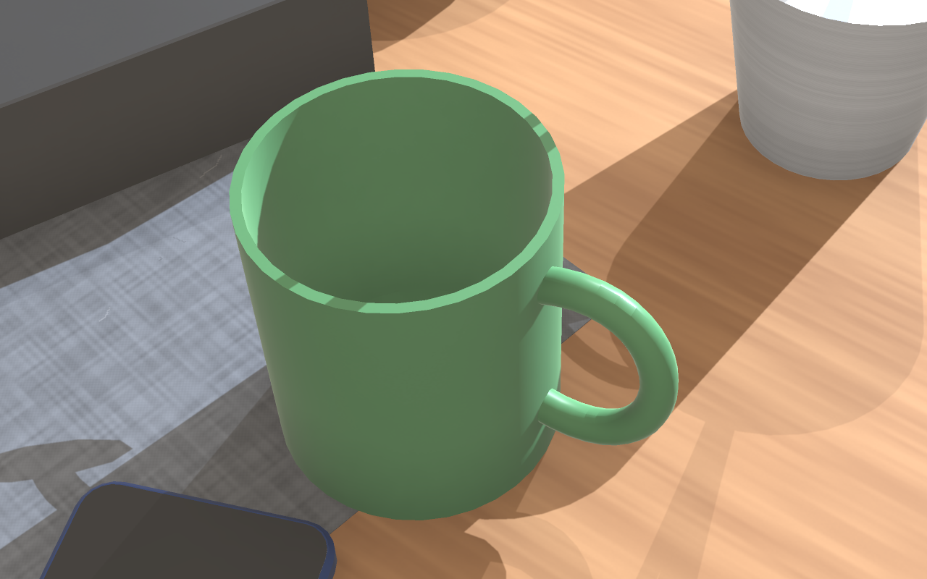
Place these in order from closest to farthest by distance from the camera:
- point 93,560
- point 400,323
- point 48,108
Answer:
point 400,323 → point 93,560 → point 48,108

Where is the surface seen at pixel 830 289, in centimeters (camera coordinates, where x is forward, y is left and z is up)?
(45.8, -11.5, 0.0)

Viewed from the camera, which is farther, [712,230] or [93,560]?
[712,230]

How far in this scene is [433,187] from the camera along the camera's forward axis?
42.3 cm

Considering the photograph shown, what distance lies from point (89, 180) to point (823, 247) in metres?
0.24

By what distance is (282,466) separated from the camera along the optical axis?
16.70 inches

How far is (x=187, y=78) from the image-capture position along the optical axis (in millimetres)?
478

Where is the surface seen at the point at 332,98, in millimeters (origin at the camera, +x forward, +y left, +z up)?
(390, 35, 51)

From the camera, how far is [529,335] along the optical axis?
37.0cm

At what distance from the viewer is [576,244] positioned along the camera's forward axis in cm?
47.4

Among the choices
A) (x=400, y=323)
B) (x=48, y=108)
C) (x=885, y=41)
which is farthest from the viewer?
(x=48, y=108)

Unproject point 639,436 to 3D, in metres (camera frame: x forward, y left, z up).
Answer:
(0.386, -0.047, -0.039)

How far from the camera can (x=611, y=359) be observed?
0.44 m

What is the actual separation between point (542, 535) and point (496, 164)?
0.340ft

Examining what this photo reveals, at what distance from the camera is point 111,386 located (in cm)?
44.5

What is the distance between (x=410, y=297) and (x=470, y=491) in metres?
0.08

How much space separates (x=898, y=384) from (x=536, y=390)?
117 millimetres

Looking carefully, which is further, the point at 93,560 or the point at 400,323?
the point at 93,560

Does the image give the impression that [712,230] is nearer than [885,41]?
No

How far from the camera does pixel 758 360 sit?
442 millimetres

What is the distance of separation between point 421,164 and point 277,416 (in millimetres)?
87

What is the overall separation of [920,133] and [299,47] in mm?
213

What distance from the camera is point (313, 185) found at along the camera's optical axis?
0.41 m
